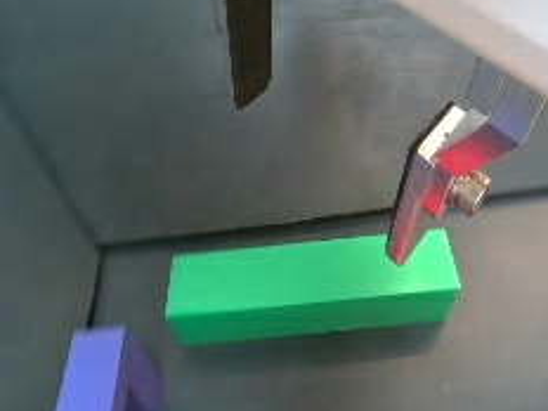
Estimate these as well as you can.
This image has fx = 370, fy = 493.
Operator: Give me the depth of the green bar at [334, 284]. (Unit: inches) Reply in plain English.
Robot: In camera coordinates, the green bar at [334, 284] has a depth of 10.0 inches.
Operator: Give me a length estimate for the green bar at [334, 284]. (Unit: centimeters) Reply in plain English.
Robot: From one end to the other, the green bar at [334, 284] is roughly 19.7 centimeters.
